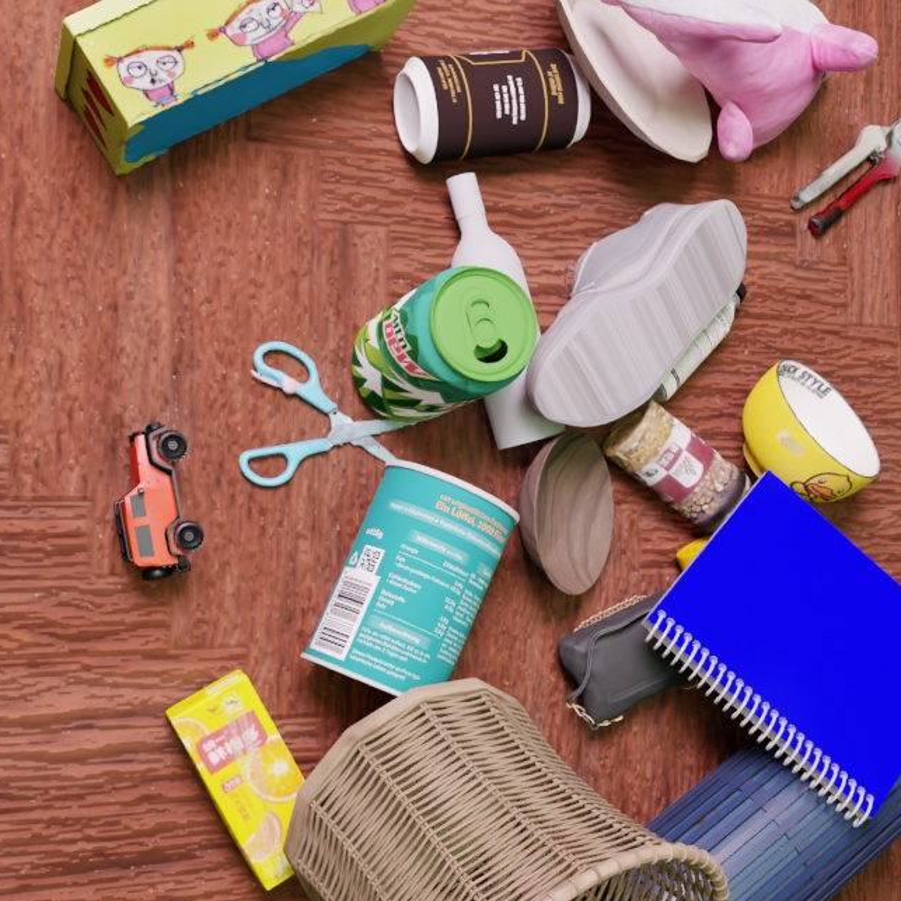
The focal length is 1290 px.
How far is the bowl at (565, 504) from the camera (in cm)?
93.7
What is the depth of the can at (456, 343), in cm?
86.1
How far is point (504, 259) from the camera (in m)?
0.90
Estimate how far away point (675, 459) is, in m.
0.95
